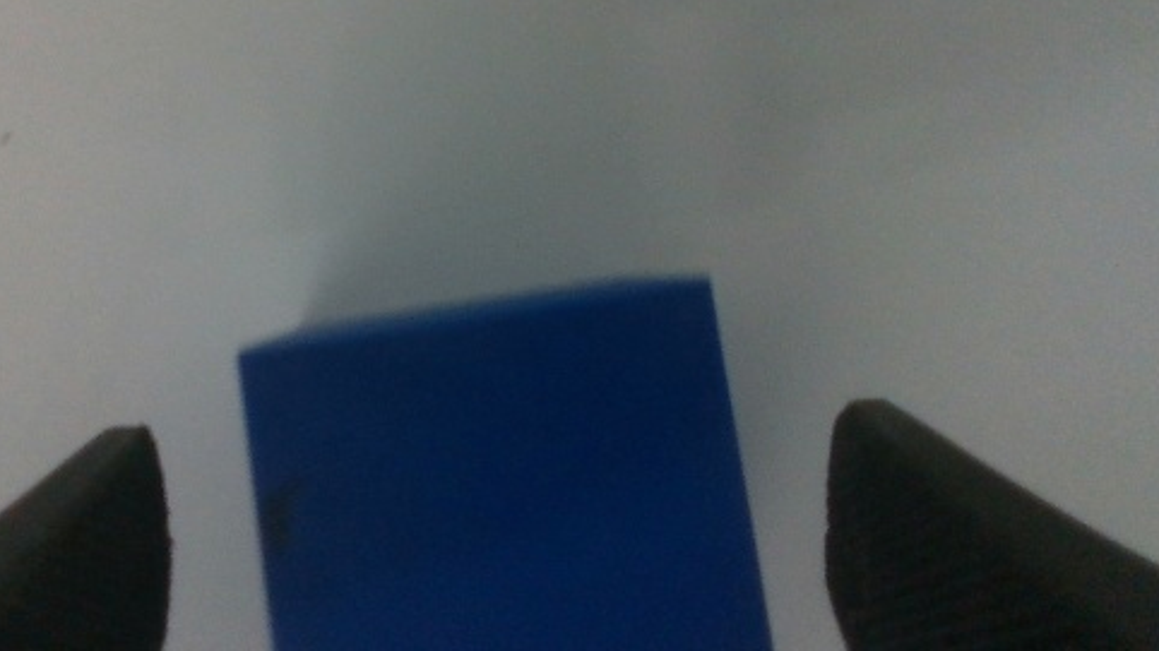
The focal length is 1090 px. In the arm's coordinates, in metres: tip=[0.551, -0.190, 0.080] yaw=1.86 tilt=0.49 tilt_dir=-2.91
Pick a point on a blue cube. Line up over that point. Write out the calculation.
Blue cube: pixel (508, 464)
Going straight down, the gripper lands at: (516, 481)
Gap right in the image: about -0.001 m
Gap up in the image: about 0.001 m
Image right, in the arm's axes = (cos(yaw), sin(yaw)) = (cos(1.86), sin(1.86)) = (-0.285, 0.958)
Image up, in the arm's axes = (-sin(yaw), cos(yaw)) = (-0.958, -0.285)
Move = gap right * image right + gap up * image up = -0.001 * (-0.285, 0.958) + 0.001 * (-0.958, -0.285) = (-0.001, -0.001) m
New position = tip + move = (0.551, -0.190) + (-0.001, -0.001) = (0.550, -0.191) m
Length of the move = sqrt((-0.001)^2 + (-0.001)^2) = 0.001 m
Lined up to begin with (within 0.02 m)? 0.001 < 0.02, so yes
